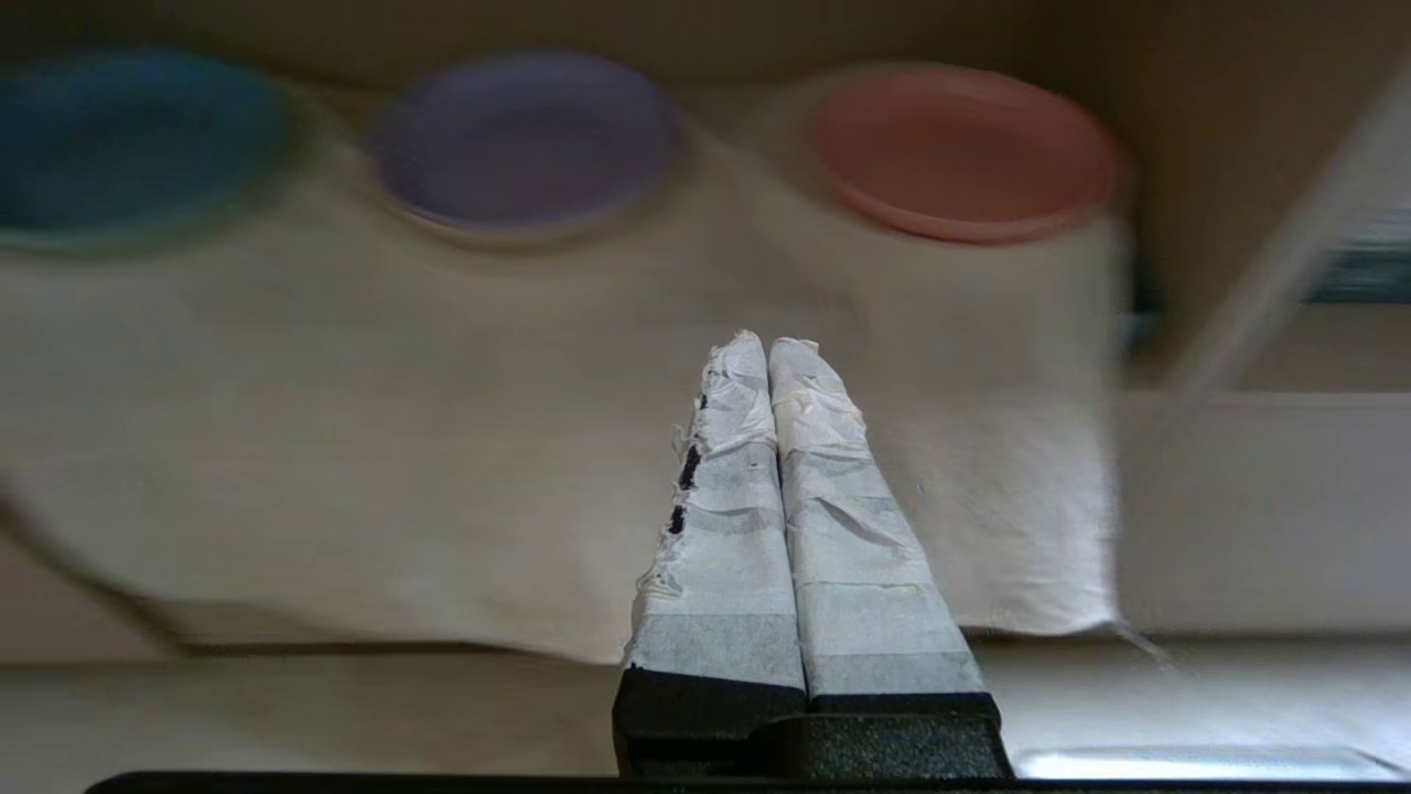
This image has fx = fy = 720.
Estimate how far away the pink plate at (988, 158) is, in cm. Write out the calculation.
True size ≈ 19.8 cm
Opposite edges: (811, 135), (1116, 175)
Apparent size = sqrt((1116 - 811)^2 + (175 - 135)^2) = 308 px
Distance from the camera = focal length * true size / apparent size = 720 * 19.8 / 308 = 46.3 cm
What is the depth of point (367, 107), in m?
0.53
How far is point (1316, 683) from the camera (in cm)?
73.0
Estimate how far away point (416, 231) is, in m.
0.42
